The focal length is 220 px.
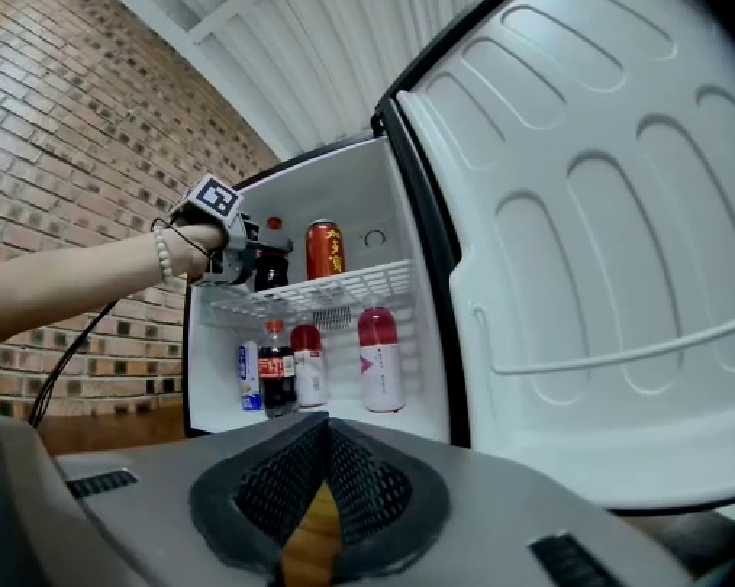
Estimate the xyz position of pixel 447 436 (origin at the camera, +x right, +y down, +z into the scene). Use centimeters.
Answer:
(8.5, 14.3, 19.4)

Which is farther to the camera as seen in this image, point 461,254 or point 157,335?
point 157,335

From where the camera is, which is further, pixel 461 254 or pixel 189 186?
pixel 189 186

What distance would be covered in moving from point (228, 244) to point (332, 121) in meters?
1.992

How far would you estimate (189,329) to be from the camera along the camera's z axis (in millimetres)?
292

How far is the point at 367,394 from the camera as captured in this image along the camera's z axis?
319 millimetres

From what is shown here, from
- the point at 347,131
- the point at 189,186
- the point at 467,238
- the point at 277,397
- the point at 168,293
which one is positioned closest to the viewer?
the point at 467,238

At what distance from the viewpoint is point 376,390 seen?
1.019ft

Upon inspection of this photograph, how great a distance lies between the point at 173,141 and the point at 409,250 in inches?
42.91

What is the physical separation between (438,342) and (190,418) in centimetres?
38.4

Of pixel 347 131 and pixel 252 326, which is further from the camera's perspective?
pixel 347 131

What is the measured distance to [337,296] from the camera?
386 millimetres

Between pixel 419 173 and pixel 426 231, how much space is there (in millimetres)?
63

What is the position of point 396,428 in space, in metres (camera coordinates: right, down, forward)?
(0.041, 0.169, 0.249)

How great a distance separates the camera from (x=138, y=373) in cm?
41.7

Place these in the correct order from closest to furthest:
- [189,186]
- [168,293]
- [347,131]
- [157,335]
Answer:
[157,335] < [168,293] < [189,186] < [347,131]

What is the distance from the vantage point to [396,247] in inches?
18.31

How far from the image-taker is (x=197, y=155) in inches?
29.15

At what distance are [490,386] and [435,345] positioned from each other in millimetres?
110

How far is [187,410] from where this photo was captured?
0.254m

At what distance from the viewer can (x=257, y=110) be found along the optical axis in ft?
4.044

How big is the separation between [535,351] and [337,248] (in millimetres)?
294

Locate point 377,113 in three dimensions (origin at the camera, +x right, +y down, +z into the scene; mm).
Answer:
(22, -255, 267)
